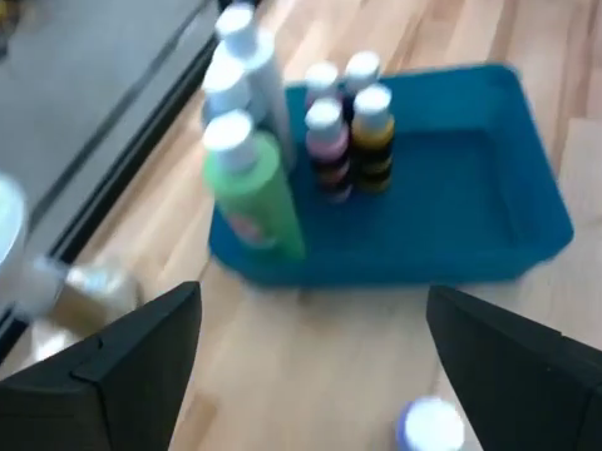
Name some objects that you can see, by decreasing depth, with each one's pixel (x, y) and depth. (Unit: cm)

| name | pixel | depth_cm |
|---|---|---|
| teal plastic tray | [473, 194] | 36.3 |
| white round cap | [321, 78] | 32.8 |
| white bottle | [82, 301] | 32.4 |
| white round cap | [363, 69] | 32.4 |
| yellow bottle | [373, 130] | 31.5 |
| pink bottle | [327, 134] | 31.0 |
| white round cap | [324, 118] | 30.5 |
| white round cap | [371, 105] | 30.2 |
| white round cap | [43, 278] | 28.5 |
| white bottle | [237, 30] | 28.0 |
| white round cap | [237, 28] | 27.9 |
| white round cap | [225, 85] | 24.8 |
| green bottle | [243, 171] | 24.0 |
| white round cap | [227, 137] | 22.5 |

